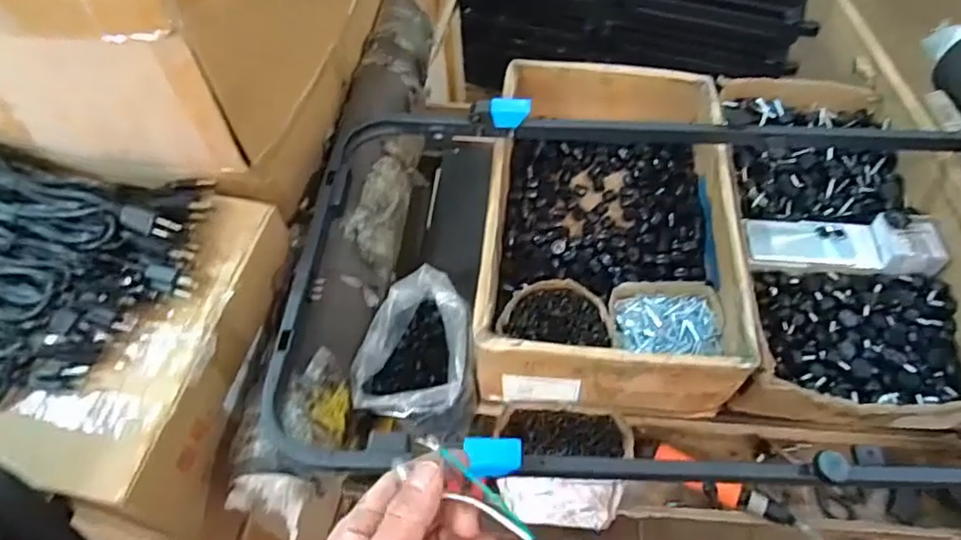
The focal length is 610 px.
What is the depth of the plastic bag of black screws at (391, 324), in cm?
80.8
